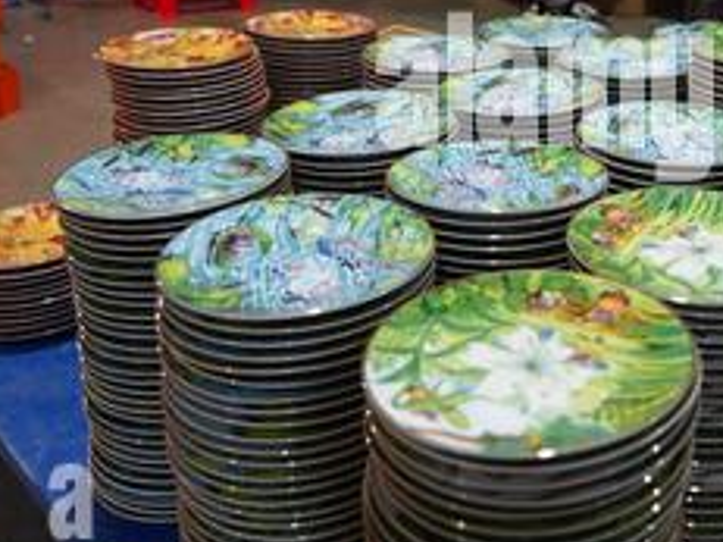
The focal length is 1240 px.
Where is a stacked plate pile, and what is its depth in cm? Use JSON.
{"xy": [126, 289], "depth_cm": 117.5}
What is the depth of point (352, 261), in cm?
110.3
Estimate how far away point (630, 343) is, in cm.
99.8
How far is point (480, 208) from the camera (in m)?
1.175
